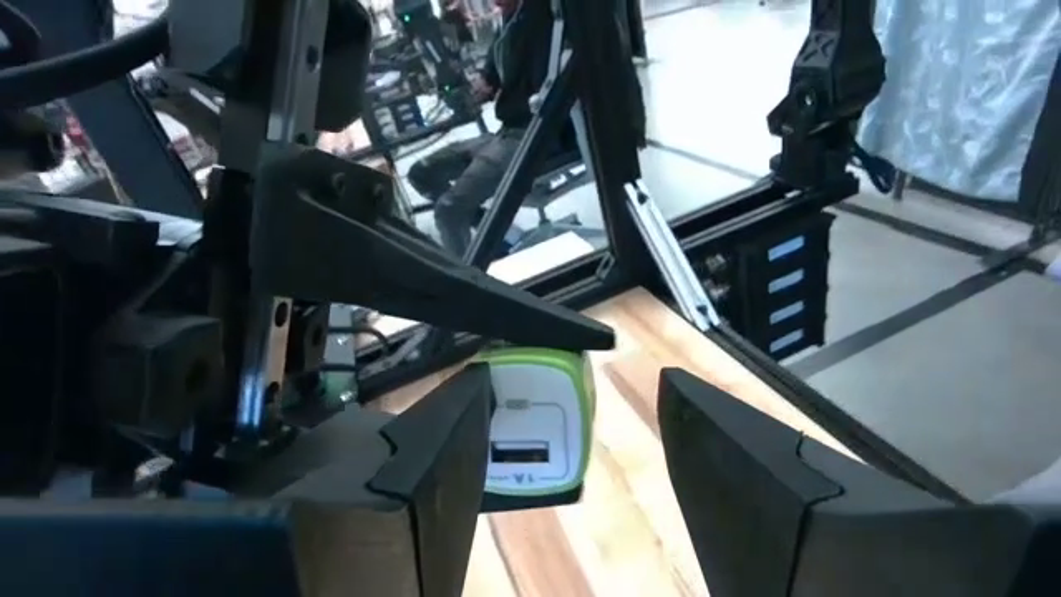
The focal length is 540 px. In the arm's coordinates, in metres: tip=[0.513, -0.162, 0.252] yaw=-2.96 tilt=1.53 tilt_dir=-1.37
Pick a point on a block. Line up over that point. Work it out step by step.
Block: pixel (534, 422)
Spot straight below the gripper: (583, 396)
Offset right in the picture ≈ -0.010 m
Offset up in the picture ≈ -0.004 m
Picture right, in the arm's axes = (cos(yaw), sin(yaw)) = (cos(-2.96), sin(-2.96)) = (-0.984, -0.181)
Picture up, in the arm's axes = (-sin(yaw), cos(yaw)) = (0.181, -0.984)
Move = offset right × picture right + offset up × picture up = -0.010 × (-0.984, -0.181) + (-0.004) × (0.181, -0.984) = (0.009, 0.006) m
Target = tip + move = (0.513, -0.162) + (0.009, 0.006) = (0.522, -0.156) m
Length of the move = √(0.009² + 0.006²) = 0.011 m
Lined up before moving (within 0.02 m)? 0.011 < 0.02, so yes
